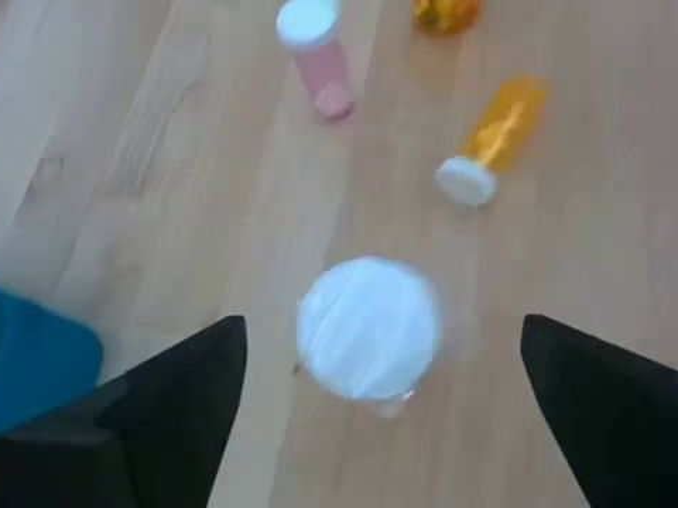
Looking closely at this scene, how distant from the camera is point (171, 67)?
0.920 feet

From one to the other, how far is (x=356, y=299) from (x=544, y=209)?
0.385 feet

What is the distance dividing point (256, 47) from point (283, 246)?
130mm

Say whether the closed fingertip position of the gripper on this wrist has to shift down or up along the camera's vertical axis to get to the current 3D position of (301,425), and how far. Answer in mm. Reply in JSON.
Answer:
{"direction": "down", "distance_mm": 55}

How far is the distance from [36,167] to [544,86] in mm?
291

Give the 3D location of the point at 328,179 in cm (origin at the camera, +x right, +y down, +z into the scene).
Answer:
(-0.5, -3.8, 23.6)

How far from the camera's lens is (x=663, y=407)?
65 millimetres

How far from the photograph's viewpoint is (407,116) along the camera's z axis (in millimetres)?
240

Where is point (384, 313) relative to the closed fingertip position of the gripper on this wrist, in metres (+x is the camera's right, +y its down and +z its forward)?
(0.003, -0.001, 0.033)

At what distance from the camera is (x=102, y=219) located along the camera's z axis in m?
0.252

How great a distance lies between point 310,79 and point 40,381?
0.175 metres

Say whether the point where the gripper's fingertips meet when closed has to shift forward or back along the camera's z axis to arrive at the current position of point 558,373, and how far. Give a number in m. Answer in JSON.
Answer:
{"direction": "back", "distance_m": 0.019}

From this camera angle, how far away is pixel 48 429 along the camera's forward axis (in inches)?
2.28

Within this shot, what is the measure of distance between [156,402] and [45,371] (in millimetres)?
153

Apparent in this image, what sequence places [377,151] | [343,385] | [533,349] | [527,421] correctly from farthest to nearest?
[377,151] → [527,421] → [343,385] → [533,349]

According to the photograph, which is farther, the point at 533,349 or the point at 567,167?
the point at 567,167

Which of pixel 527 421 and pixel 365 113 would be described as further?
pixel 365 113

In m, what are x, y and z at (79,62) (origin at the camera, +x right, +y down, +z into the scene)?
(-0.167, -0.123, 0.295)

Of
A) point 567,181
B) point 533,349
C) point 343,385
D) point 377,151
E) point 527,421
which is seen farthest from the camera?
point 377,151

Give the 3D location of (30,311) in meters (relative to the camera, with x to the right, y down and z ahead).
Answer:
(-0.123, 0.023, 0.182)

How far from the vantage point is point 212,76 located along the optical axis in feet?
0.893

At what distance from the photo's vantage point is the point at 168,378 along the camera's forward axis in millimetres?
74

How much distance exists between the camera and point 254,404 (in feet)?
0.674

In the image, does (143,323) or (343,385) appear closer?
(343,385)

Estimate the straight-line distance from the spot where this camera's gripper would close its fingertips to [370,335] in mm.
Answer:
31

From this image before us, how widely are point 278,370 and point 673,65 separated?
0.243 m

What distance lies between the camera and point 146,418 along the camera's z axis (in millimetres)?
64
